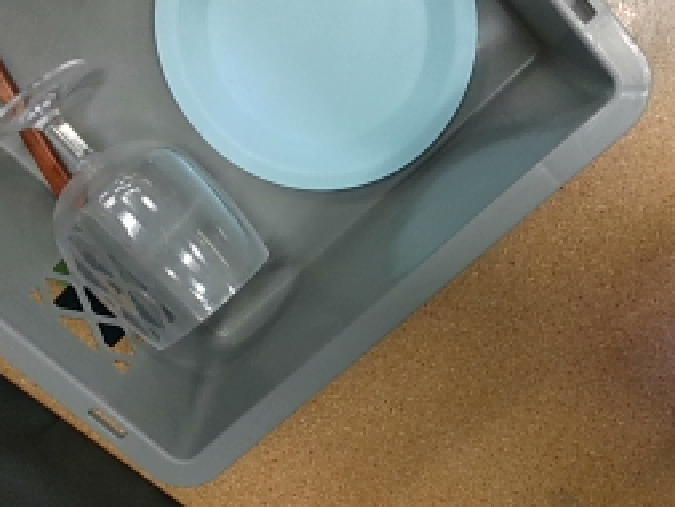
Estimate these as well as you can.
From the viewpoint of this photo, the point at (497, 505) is 596 millimetres away.
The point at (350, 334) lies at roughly 374 millimetres from the camera.
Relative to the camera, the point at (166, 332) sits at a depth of 438 millimetres.
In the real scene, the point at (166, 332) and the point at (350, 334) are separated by 116 millimetres, point to point.
